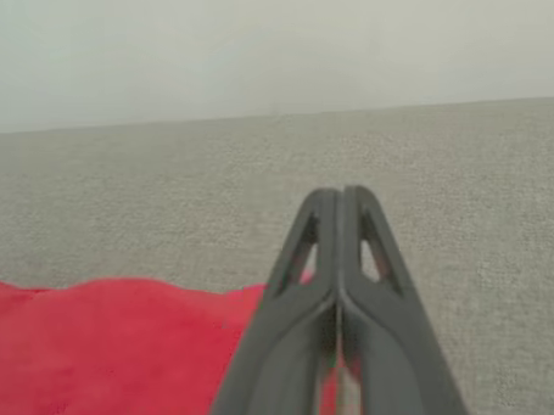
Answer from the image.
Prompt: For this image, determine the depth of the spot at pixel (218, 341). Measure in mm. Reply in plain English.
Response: The spot at pixel (218, 341) lies at roughly 217 mm from the camera.

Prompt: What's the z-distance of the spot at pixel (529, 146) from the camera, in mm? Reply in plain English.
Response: The distance between the lens and the spot at pixel (529, 146) is 333 mm.

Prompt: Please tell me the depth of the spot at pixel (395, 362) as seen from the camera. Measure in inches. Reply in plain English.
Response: The camera is separated from the spot at pixel (395, 362) by 2.8 in.

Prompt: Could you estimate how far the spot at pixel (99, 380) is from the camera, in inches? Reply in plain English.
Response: The range from the camera to the spot at pixel (99, 380) is 8.5 in.

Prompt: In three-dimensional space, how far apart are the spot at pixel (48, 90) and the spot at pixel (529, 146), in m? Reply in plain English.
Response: Between the spot at pixel (48, 90) and the spot at pixel (529, 146), the distance is 0.575 m.

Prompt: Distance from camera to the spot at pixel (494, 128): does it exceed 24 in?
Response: no

